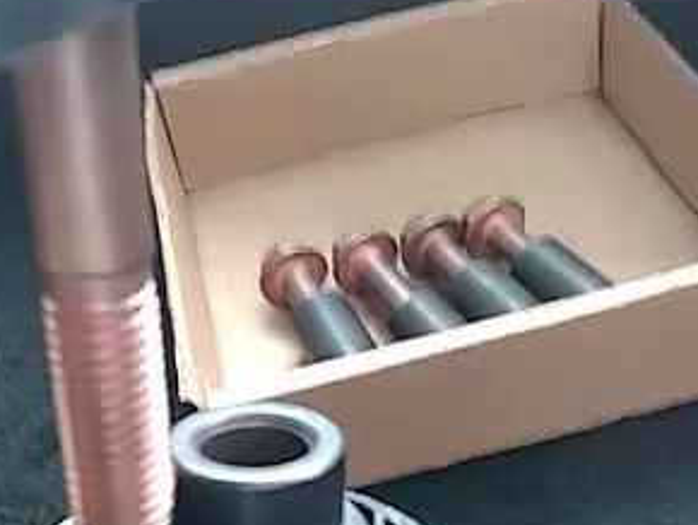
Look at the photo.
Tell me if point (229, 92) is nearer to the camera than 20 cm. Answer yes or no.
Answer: no
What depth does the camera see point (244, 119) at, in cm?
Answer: Looks like 37.5 cm.
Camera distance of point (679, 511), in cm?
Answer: I'd estimate 25.6 cm.
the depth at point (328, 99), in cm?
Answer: Estimated at 38.0 cm.
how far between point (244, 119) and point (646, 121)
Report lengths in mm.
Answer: approx 132 mm
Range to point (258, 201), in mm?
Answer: It's 375 mm away.
